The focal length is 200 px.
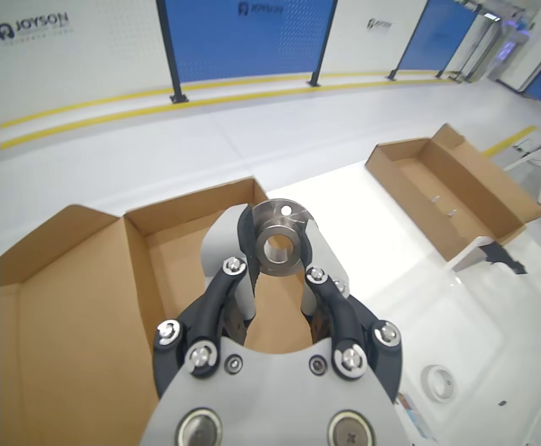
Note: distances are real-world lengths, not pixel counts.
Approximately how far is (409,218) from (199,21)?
1.85 m

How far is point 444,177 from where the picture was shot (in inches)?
21.00

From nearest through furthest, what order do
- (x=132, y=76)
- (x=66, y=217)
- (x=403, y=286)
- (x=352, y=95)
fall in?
(x=66, y=217)
(x=403, y=286)
(x=132, y=76)
(x=352, y=95)

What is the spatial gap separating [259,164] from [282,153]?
9.01 inches

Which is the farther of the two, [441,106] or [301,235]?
[441,106]

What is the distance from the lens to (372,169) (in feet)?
1.67

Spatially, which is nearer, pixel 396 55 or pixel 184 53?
pixel 184 53

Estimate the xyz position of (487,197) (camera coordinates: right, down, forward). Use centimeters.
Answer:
(52.4, -6.6, 45.4)

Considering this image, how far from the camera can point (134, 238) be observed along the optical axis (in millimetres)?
292

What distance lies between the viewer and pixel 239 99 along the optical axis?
1.91 m

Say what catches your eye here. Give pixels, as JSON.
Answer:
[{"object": "steel flanged bushing", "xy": [278, 241]}]

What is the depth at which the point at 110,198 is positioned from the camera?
114.2 centimetres

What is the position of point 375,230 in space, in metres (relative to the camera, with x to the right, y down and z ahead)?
(0.221, 0.014, 0.426)

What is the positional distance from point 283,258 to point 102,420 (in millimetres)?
263

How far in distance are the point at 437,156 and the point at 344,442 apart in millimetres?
706

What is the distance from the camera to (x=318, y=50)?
1.92m

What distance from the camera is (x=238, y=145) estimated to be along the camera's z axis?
1539 millimetres

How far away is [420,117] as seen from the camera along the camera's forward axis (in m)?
2.24
